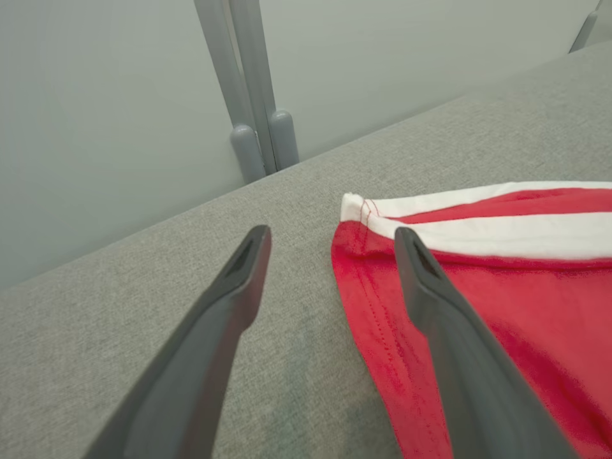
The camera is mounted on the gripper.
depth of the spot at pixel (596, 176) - 0.222m
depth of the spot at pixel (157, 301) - 0.188m
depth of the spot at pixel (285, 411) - 0.144m
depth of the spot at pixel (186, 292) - 0.190m
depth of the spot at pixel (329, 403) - 0.144m
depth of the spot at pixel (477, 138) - 0.271m
